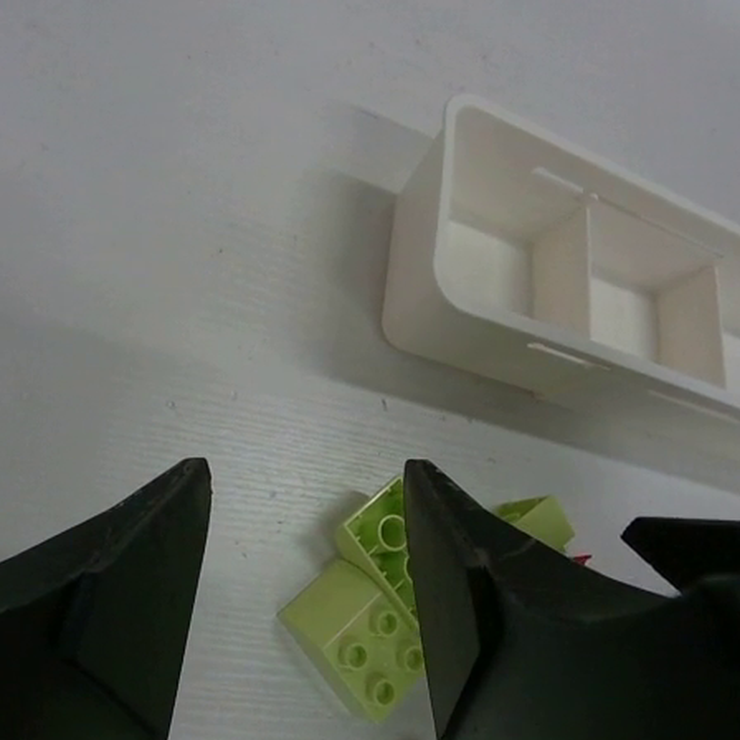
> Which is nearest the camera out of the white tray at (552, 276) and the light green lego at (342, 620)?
The light green lego.
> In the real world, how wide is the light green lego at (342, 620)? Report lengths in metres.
0.034 m.
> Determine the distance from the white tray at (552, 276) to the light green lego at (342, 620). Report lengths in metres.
0.190 m.
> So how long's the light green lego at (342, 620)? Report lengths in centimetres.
5.0 cm.
